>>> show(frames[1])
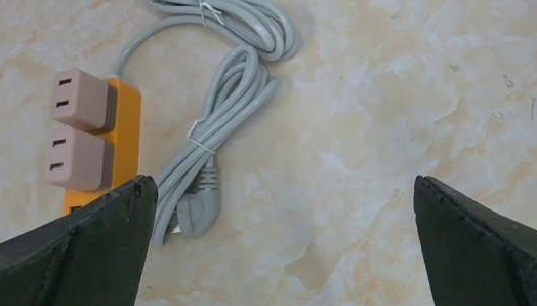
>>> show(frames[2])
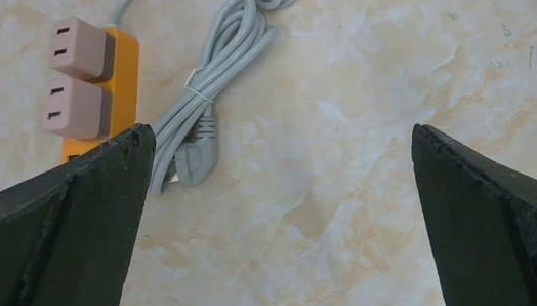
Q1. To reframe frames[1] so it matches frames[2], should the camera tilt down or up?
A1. down

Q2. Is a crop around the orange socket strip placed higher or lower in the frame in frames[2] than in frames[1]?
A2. higher

